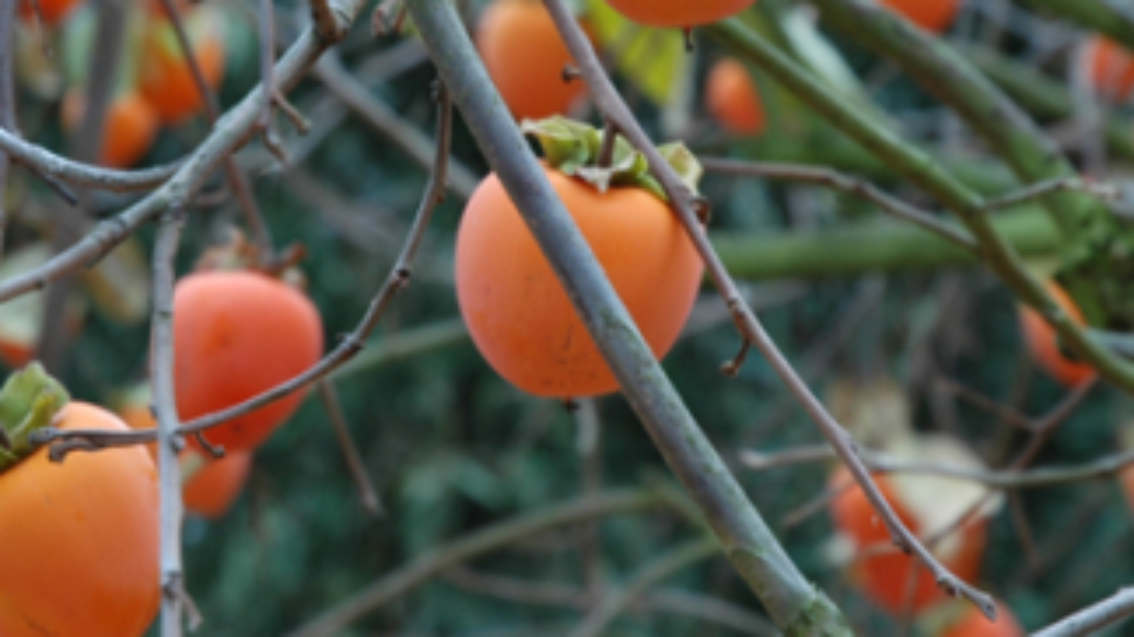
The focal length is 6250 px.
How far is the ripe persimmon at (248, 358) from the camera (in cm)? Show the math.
Opposite edges: (248, 270), (248, 450)
Real span ≈ 5.7 cm
Span in pixels = 450 - 270 = 180 px
Distance = focal length * real span / span in pixels = 6250 * 5.7 / 180 = 197.9 cm
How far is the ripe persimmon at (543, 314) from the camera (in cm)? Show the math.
Opposite edges: (454, 271), (703, 271)
Real span ≈ 7.1 cm
Span in pixels = 703 - 454 = 249 px
Distance = focal length * real span / span in pixels = 6250 * 7.1 / 249 = 178.2 cm
